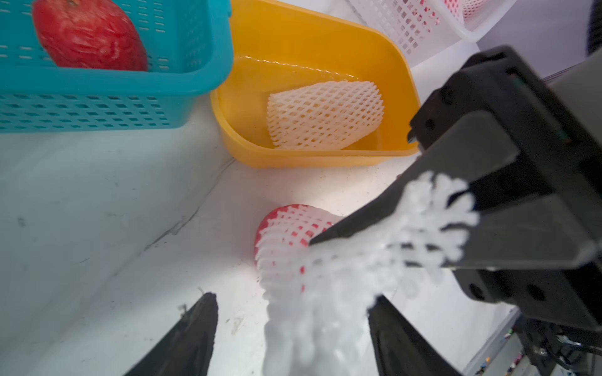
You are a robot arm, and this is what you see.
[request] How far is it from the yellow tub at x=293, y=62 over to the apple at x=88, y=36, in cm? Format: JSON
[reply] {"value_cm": 20.4}
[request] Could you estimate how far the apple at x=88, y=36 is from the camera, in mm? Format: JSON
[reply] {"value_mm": 154}
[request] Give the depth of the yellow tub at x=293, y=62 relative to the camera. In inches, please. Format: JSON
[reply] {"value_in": 11.2}
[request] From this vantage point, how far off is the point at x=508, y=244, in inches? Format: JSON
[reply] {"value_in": 2.7}
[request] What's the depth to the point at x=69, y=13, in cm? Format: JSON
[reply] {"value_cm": 15.0}
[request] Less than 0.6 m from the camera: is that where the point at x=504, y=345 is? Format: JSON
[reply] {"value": true}
